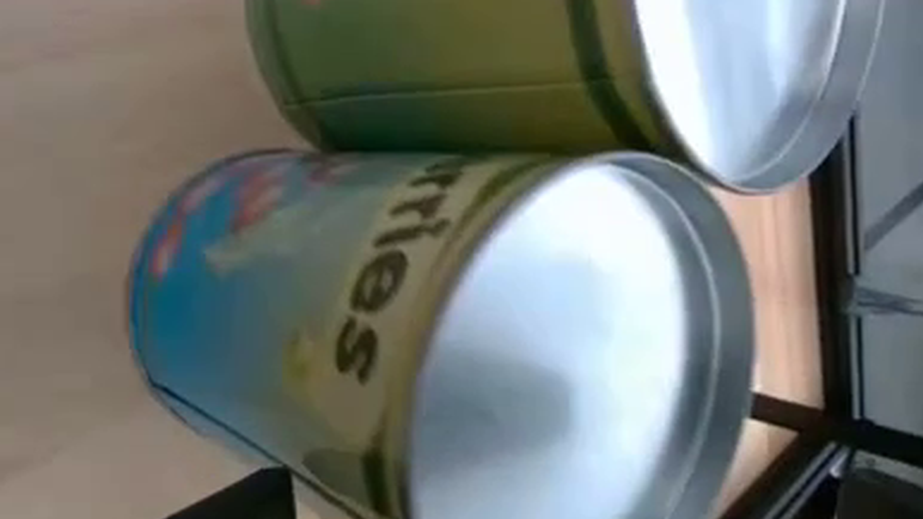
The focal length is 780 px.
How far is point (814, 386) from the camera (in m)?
0.47
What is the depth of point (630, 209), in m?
0.11
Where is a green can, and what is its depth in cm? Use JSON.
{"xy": [460, 39], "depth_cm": 12.0}
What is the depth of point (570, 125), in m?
0.12
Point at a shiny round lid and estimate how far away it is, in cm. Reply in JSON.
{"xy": [584, 379], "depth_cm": 11.2}
